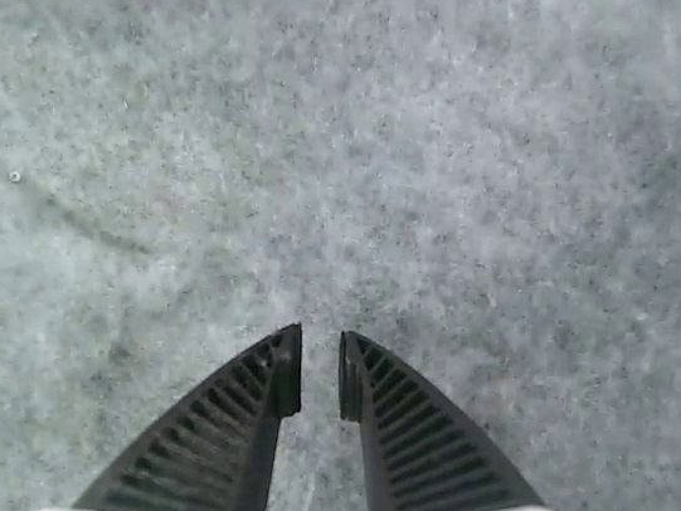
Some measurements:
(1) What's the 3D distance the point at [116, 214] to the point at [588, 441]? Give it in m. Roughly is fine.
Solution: 0.14
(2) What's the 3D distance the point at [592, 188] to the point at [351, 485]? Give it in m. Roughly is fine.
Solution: 0.11
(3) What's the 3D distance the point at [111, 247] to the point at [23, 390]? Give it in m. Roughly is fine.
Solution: 0.04
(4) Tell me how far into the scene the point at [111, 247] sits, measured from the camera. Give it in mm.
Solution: 156
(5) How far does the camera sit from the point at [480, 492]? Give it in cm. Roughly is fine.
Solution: 9
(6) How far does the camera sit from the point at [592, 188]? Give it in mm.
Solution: 160
